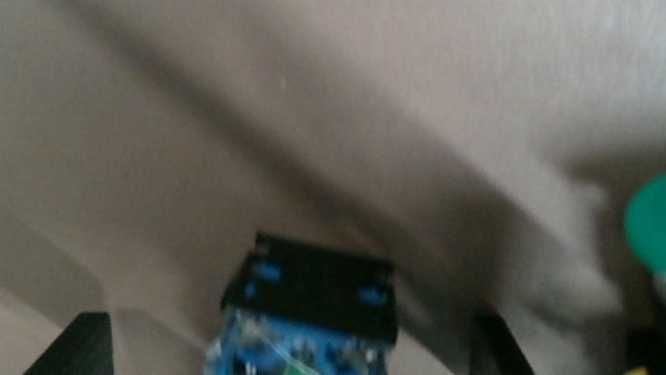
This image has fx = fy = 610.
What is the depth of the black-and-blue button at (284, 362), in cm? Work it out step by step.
Physical size: about 3.5 cm
Edges: (205, 362), (386, 364)
Size in pixels = sqrt((386 - 205)^2 + (364 - 362)^2) = 181 px
Distance from the camera = focal length * physical size / size in pixels = 610 * 3.5 / 181 = 11.8 cm
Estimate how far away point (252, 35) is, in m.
0.120
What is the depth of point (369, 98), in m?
0.122
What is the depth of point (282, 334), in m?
0.111
